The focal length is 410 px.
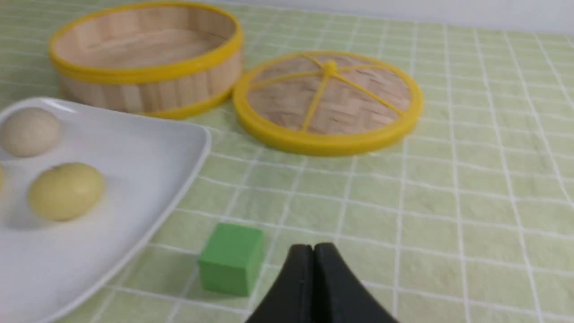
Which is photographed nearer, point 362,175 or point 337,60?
point 362,175

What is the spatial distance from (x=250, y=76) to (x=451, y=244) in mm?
310

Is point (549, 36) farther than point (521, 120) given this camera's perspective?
Yes

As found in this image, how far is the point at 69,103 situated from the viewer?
0.432m

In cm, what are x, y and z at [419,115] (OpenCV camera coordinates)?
(13.7, -5.9, 44.9)

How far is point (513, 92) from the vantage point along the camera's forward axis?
0.515 m

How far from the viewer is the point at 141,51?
545mm

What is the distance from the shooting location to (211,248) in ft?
0.895

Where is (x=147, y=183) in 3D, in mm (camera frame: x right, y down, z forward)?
(-134, 13, 368)

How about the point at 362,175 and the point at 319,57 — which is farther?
the point at 319,57

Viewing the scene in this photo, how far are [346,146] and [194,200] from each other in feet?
0.506

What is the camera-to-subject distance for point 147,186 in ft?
1.198

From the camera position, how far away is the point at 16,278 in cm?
28.6

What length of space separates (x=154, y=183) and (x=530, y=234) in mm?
320

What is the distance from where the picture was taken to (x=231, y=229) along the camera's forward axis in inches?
11.26

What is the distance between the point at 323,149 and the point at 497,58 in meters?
0.357

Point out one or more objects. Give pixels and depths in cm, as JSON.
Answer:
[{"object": "plate", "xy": [148, 188], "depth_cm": 36.3}, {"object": "green cube", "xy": [231, 258], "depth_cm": 26.6}, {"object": "greyish bun", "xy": [29, 131], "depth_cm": 38.1}]

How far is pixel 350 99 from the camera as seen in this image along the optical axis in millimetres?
443
